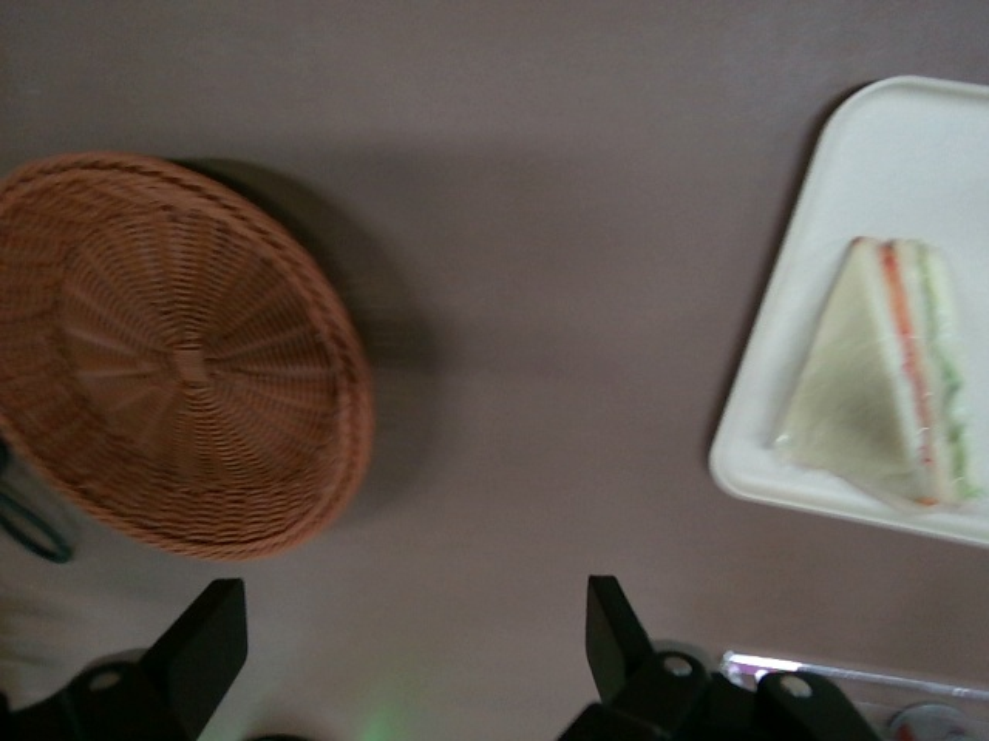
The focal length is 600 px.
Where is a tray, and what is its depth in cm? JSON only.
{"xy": [914, 172], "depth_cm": 32.9}
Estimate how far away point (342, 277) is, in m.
0.40
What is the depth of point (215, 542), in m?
0.45
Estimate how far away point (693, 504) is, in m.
0.44
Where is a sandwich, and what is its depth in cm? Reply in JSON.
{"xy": [887, 386], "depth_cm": 36.5}
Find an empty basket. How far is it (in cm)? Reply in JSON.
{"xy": [172, 354], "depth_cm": 43.2}
